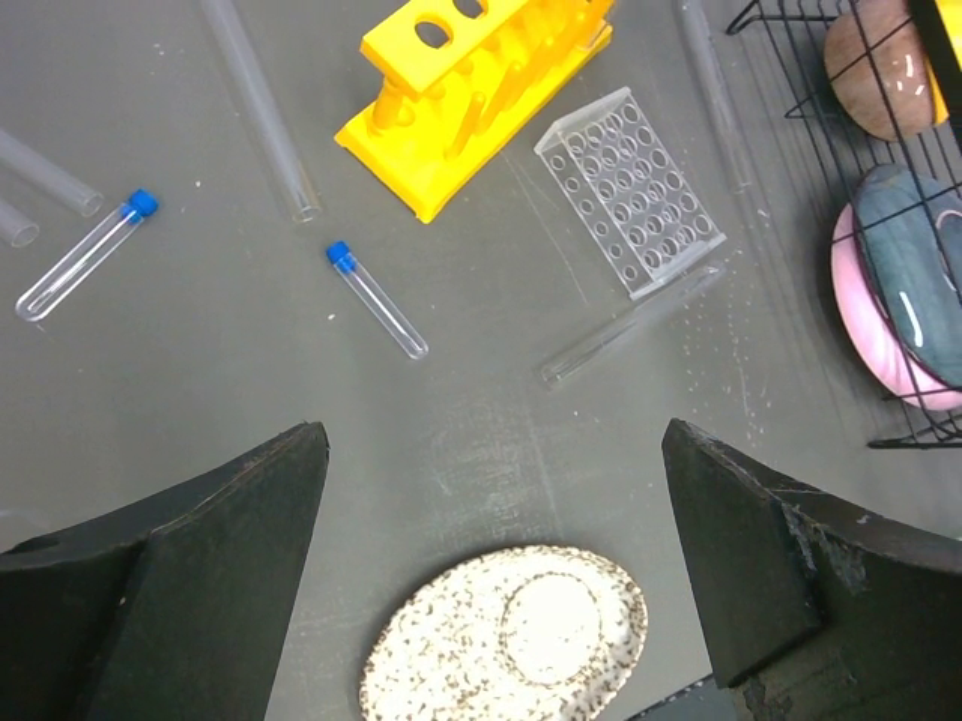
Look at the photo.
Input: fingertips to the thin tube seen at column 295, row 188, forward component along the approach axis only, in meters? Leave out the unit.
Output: 0.224
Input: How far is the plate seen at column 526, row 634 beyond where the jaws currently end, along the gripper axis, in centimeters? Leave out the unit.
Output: 1.8
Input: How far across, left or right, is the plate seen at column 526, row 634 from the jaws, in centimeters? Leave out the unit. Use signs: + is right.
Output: 2.1
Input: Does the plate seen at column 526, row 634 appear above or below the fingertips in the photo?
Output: below
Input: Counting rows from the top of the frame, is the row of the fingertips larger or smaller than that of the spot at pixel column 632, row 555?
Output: smaller
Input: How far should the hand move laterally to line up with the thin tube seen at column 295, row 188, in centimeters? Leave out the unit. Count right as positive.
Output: -12.0
